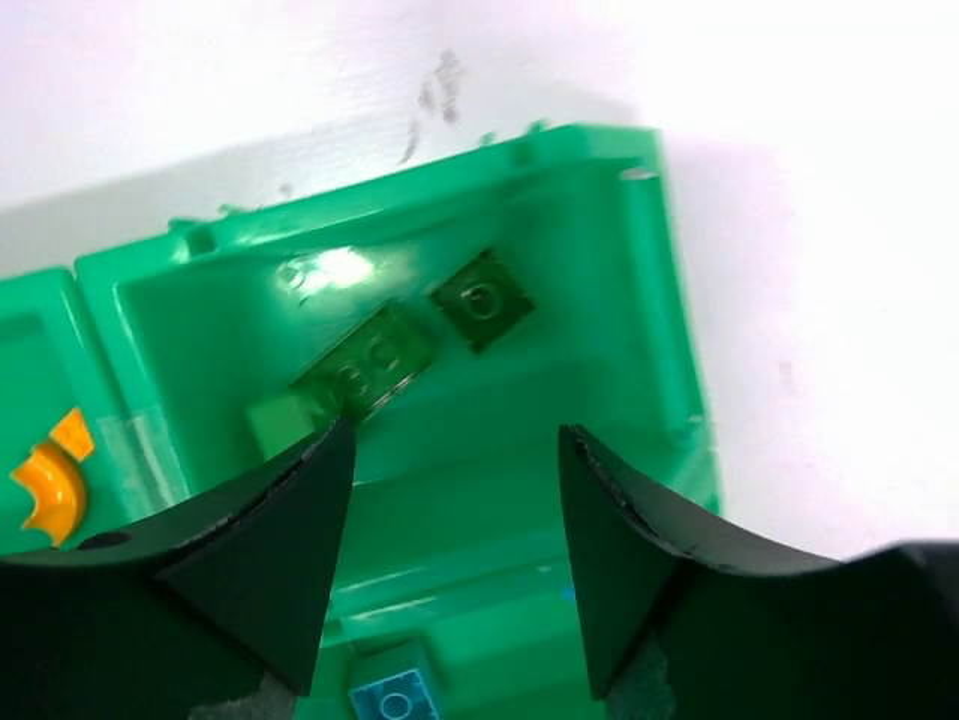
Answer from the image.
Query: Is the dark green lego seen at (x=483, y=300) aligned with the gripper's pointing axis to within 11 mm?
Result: No.
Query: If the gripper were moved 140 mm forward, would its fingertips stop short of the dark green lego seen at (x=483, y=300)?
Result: No.
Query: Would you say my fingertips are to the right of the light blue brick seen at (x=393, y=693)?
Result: Yes.
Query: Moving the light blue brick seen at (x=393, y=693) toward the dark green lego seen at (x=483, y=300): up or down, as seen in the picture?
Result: up
